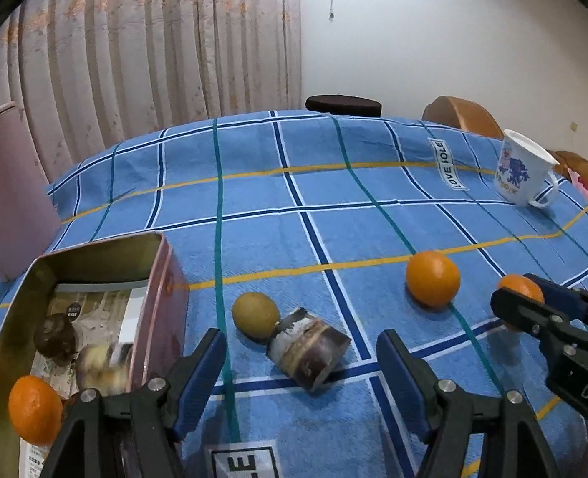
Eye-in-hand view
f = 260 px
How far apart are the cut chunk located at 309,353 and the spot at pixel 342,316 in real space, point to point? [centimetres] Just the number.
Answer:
5.2
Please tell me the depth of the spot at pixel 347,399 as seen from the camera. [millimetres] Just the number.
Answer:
110
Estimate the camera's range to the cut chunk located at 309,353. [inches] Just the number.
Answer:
4.1
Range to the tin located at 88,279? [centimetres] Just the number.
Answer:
16.1
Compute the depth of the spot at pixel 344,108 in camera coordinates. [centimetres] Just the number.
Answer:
176.0
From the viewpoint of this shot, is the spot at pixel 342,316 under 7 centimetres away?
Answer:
no
